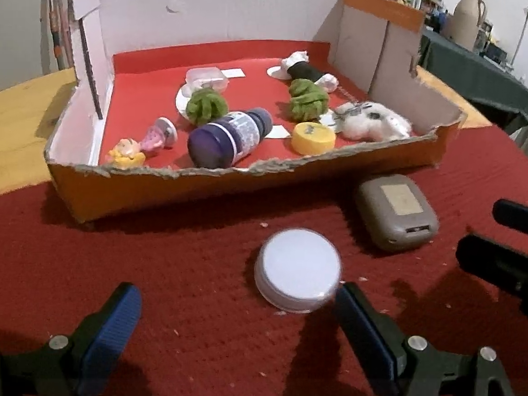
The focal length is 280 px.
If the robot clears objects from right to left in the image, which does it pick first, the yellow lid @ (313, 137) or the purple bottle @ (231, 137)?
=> the yellow lid
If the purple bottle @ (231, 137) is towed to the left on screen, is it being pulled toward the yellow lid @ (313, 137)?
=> no
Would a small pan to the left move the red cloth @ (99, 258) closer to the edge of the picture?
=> no
